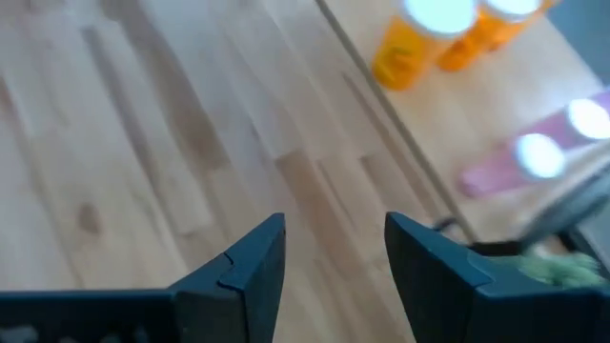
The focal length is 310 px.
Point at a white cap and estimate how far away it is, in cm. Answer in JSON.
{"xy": [443, 18], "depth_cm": 17.8}
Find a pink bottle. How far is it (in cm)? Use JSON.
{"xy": [528, 161], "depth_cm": 18.9}
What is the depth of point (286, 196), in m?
0.35
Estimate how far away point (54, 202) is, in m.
0.31
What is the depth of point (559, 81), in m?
0.27
